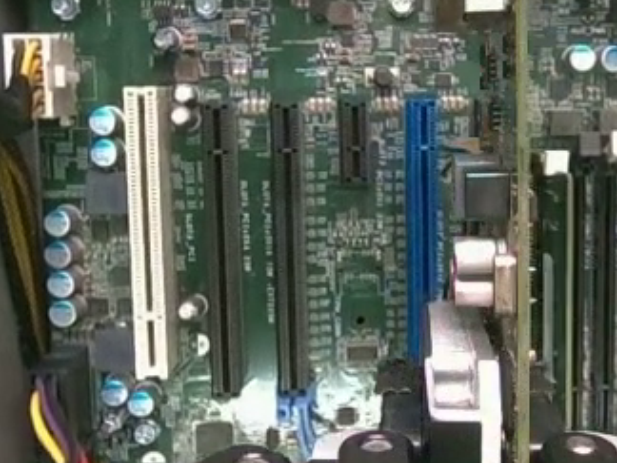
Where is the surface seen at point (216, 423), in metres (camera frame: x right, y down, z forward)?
(-0.028, 0.060, 0.248)

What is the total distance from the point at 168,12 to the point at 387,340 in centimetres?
12.1

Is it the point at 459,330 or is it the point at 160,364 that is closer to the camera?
the point at 459,330

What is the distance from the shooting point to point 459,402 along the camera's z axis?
121mm

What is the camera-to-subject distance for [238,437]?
0.248 m

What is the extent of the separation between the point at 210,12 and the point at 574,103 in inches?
4.55

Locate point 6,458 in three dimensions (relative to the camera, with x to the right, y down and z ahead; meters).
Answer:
(-0.085, 0.064, 0.236)

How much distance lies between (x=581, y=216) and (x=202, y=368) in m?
0.127

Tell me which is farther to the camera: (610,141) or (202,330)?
(202,330)

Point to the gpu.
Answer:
(518, 231)

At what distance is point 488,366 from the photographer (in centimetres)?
12.7

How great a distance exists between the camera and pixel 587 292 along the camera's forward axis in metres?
0.233

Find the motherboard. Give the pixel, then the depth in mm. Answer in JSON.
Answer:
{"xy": [288, 39], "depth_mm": 227}

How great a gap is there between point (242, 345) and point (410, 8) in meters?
0.116

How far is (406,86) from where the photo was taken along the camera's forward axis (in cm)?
22.8

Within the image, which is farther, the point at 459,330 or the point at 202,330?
the point at 202,330

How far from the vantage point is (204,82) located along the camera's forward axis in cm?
23.1

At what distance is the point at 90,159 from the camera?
23.5 centimetres

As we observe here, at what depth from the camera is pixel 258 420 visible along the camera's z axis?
247 mm
